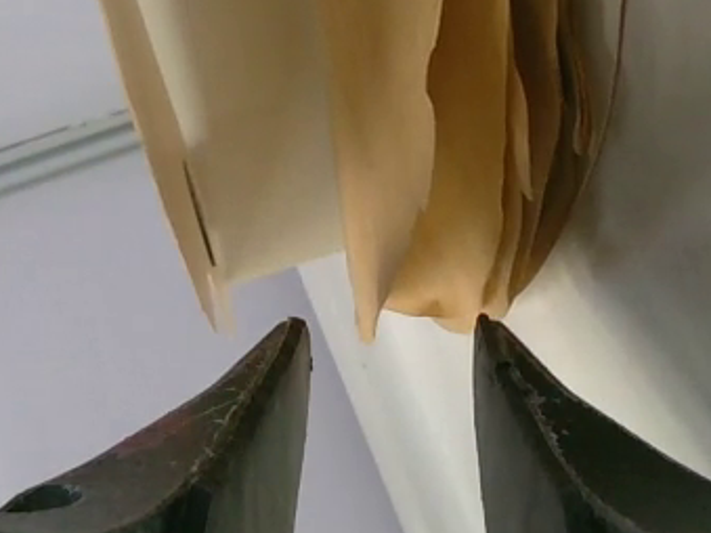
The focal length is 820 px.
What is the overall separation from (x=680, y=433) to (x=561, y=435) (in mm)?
52

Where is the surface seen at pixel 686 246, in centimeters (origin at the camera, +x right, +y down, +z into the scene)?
(4.5, -0.3, 10.8)

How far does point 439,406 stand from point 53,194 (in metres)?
0.53

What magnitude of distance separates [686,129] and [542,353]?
0.306 feet

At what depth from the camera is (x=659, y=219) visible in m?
0.11

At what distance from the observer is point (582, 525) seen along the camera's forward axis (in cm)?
6.5

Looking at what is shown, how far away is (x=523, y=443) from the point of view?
0.298 feet

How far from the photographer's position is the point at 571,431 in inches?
3.64

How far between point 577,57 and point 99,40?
0.55 meters

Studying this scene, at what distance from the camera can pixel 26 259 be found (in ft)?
2.45

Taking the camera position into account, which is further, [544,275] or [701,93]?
[544,275]

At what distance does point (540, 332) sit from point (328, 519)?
23.68 inches

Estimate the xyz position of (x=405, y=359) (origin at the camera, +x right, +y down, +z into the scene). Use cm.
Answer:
(2.3, 4.1, 36.9)

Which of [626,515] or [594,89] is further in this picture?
[594,89]

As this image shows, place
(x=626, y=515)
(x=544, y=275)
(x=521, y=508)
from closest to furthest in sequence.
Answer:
(x=626, y=515)
(x=521, y=508)
(x=544, y=275)

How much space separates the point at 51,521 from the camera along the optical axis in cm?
6.3

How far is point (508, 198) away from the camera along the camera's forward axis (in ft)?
0.43

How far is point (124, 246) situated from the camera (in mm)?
756

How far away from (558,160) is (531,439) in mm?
55

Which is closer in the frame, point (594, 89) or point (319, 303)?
point (594, 89)

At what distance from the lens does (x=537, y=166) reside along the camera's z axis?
0.411ft

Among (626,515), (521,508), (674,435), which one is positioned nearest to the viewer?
(626,515)

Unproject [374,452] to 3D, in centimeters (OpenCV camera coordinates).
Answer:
(1.7, 15.1, 68.2)
